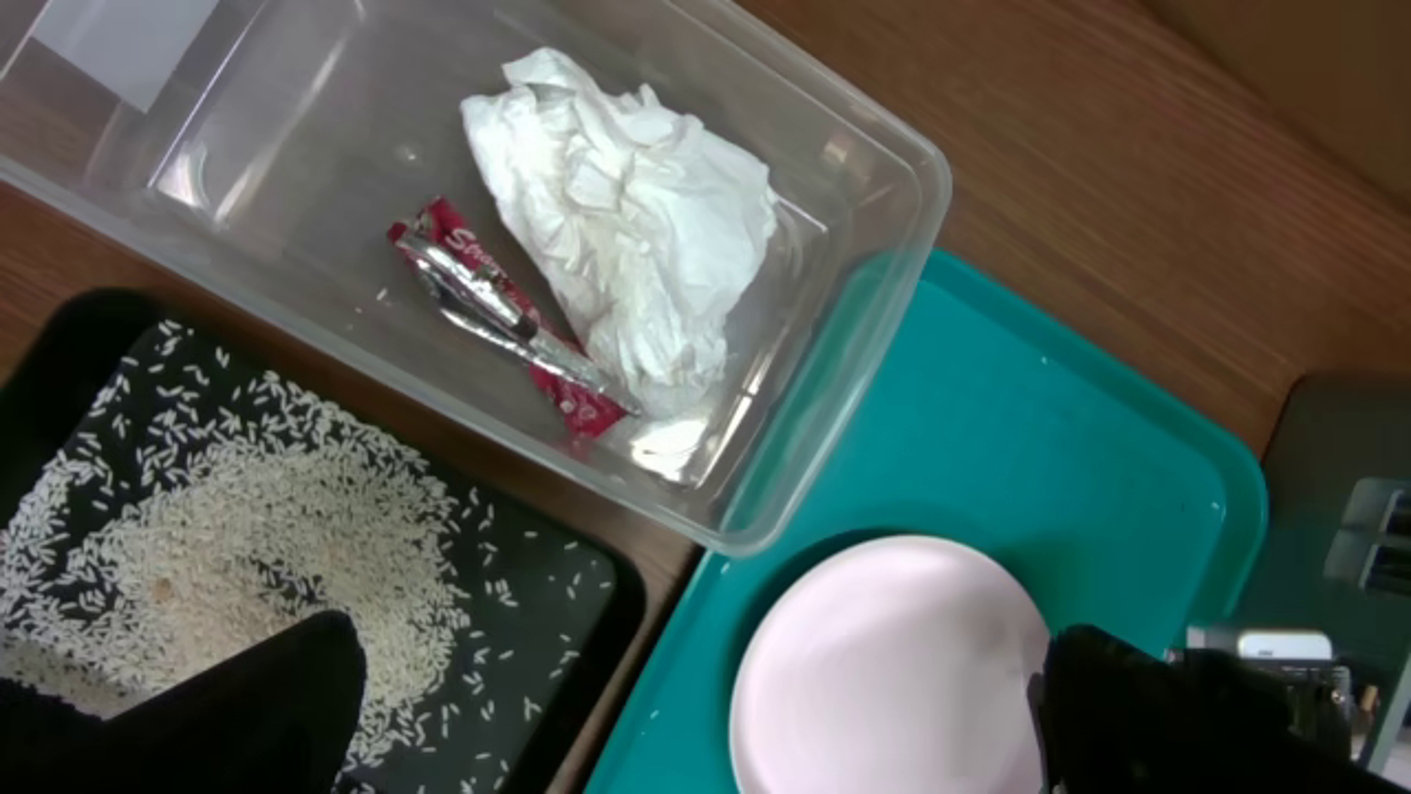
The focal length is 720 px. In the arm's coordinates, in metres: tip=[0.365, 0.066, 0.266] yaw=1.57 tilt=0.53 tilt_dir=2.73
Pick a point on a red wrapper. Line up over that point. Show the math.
Red wrapper: pixel (589, 411)
Going straight down, the gripper lands at: (601, 501)
Error right in the image ≈ 0.000 m
Error up in the image ≈ 0.033 m
Image right, in the arm's axes = (cos(yaw), sin(yaw)) = (cos(1.57), sin(1.57)) = (0.001, 1.000)
Image up, in the arm's axes = (-sin(yaw), cos(yaw)) = (-1.000, 0.001)
Move = error right * image right + error up * image up = 0.000 * (0.001, 1.000) + 0.033 * (-1.000, 0.001) = (-0.033, 0.000) m
Target = tip + move = (0.365, 0.066) + (-0.033, 0.000) = (0.332, 0.066) m
Length of the move = sqrt((-0.033)^2 + 0.000^2) = 0.033 m
Lined up before the move (within 0.02 m)? 0.033 >= 0.02, so no
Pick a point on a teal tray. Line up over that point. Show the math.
Teal tray: pixel (1017, 451)
Going straight down, the gripper lands at: (601, 501)
Error right in the image ≈ 0.242 m
Error up in the image ≈ 0.012 m
Image right, in the arm's axes = (cos(yaw), sin(yaw)) = (cos(1.57), sin(1.57)) = (0.001, 1.000)
Image up, in the arm's axes = (-sin(yaw), cos(yaw)) = (-1.000, 0.001)
Move = error right * image right + error up * image up = 0.242 * (0.001, 1.000) + 0.012 * (-1.000, 0.001) = (-0.012, 0.242) m
Target = tip + move = (0.365, 0.066) + (-0.012, 0.242) = (0.353, 0.308) m
Length of the move = sqrt((-0.012)^2 + 0.242^2) = 0.242 m
Lined up before the move (within 0.02 m)? 0.242 >= 0.02, so no
